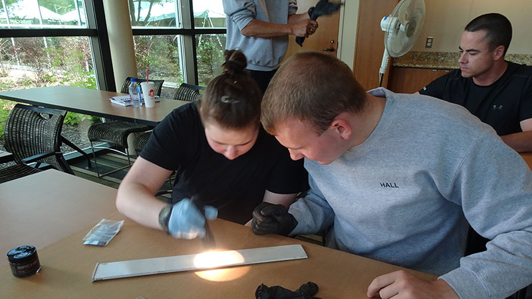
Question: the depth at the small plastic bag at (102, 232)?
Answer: About 95 cm

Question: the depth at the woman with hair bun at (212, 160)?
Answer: About 113 cm

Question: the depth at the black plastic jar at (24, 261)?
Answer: About 80 cm

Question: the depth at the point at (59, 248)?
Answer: About 89 cm

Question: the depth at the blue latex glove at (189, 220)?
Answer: About 90 cm

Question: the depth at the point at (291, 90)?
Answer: About 77 cm

